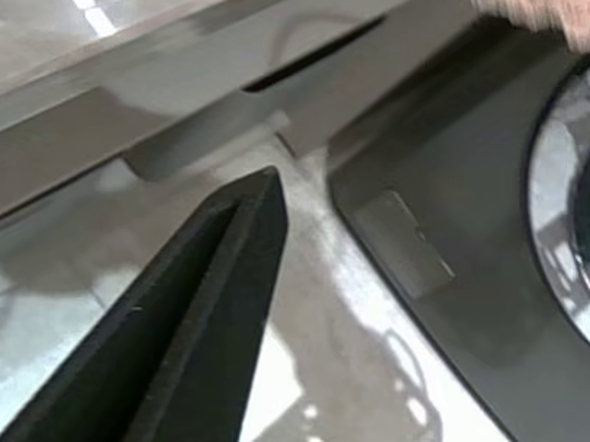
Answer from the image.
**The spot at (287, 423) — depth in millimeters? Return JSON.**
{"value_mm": 1321}

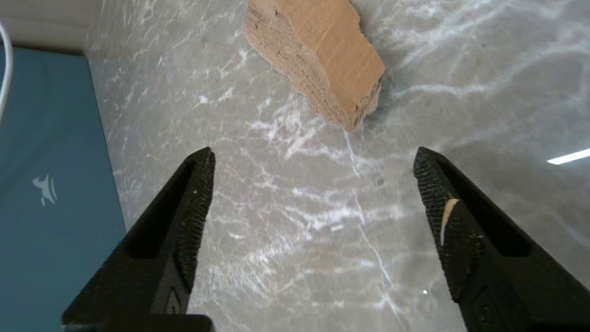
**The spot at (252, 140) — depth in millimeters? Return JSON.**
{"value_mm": 253}

